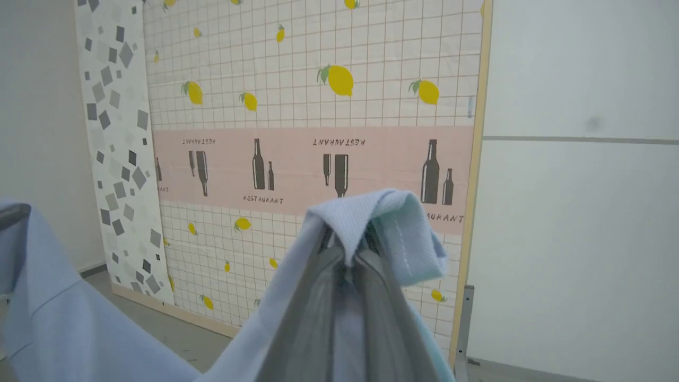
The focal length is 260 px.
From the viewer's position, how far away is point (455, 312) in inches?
30.59

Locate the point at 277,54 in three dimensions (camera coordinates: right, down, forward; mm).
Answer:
(-202, -439, 852)

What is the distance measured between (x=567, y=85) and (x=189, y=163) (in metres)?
1.33

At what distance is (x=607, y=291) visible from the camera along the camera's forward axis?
2.525 feet

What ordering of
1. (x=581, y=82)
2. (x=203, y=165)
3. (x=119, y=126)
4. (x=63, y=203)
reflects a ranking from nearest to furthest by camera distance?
(x=581, y=82)
(x=203, y=165)
(x=119, y=126)
(x=63, y=203)

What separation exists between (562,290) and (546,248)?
149 millimetres

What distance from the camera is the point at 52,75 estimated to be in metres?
1.43

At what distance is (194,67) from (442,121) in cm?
91.1

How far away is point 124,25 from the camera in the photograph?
106.2cm

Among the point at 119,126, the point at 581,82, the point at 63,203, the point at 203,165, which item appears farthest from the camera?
the point at 63,203

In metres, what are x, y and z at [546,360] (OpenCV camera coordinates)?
(0.708, 0.589, 0.865)

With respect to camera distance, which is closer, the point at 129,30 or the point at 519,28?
the point at 519,28

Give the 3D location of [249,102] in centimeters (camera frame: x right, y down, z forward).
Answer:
(-31.7, -30.5, 91.5)

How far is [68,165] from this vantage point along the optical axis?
1.56 meters

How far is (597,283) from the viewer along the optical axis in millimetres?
777

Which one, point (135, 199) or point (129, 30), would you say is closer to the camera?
point (129, 30)

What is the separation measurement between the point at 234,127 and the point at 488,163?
87.8 centimetres

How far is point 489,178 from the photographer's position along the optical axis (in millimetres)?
840

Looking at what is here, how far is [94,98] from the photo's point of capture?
1.22 m

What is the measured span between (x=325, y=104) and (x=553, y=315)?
101.0 cm

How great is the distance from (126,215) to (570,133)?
1.85 metres

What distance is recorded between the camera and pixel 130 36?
1061 millimetres
